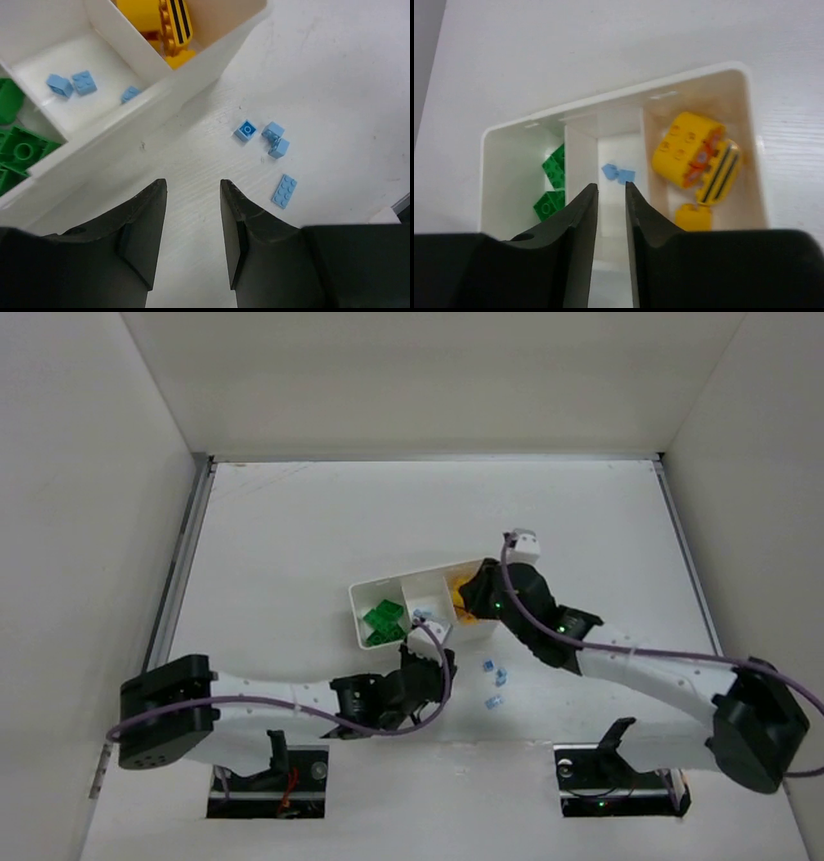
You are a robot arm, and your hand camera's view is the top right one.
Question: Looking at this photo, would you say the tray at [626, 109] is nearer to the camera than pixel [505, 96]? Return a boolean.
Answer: True

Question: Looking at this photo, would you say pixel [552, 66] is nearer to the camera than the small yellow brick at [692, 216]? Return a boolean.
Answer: False

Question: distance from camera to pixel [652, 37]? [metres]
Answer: Around 0.310m.

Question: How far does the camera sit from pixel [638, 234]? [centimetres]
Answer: Around 8.0cm.

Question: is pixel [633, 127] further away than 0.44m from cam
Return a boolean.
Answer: False

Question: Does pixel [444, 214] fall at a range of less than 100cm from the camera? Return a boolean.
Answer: True

